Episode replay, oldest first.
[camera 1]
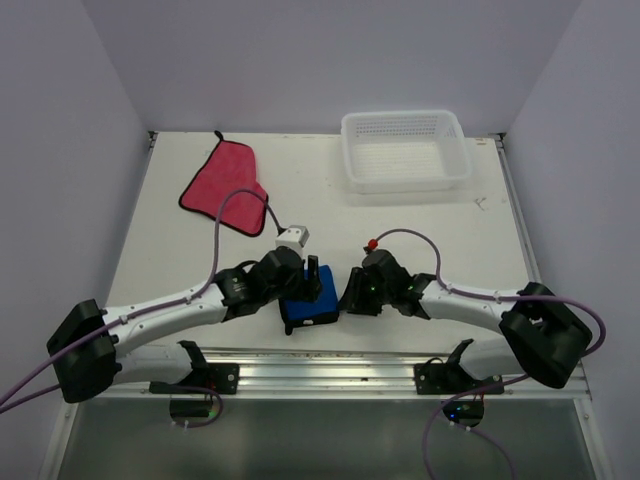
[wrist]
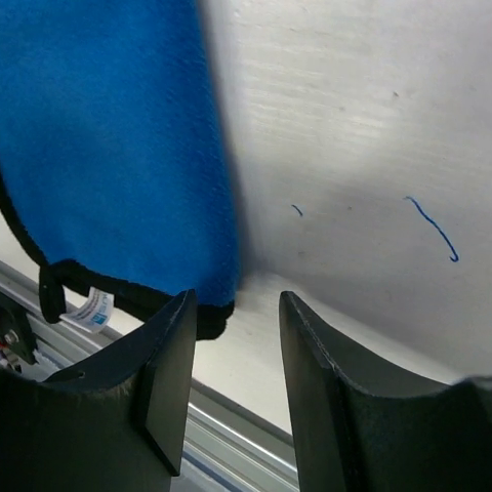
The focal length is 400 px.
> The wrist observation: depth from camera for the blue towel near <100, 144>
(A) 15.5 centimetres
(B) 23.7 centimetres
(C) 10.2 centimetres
(A)
